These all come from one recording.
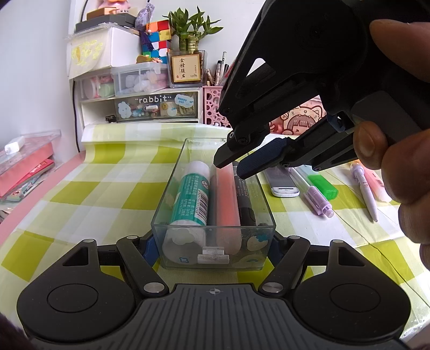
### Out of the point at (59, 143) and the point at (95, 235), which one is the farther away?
The point at (59, 143) is further.

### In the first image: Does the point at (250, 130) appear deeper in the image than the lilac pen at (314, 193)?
no

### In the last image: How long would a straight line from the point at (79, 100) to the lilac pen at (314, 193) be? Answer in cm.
It comes to 39.4 centimetres.

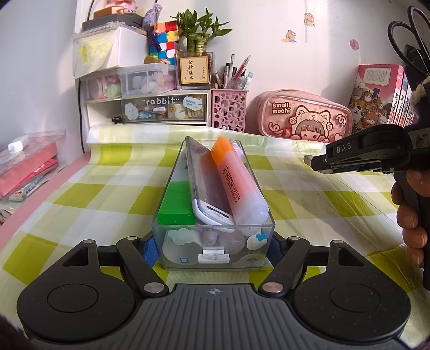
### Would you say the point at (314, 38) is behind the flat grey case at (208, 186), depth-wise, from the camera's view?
yes

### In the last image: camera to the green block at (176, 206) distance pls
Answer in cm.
The camera is 11.2 centimetres from the green block at (176, 206).

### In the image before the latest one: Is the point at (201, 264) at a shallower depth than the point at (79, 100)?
yes

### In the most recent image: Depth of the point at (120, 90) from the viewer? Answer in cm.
28.1 centimetres, roughly.

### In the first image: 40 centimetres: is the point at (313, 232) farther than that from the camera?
no

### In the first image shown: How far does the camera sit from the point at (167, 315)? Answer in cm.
I'd estimate 4.7 centimetres.

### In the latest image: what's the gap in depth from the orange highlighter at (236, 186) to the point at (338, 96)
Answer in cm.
27.9 centimetres more distance.

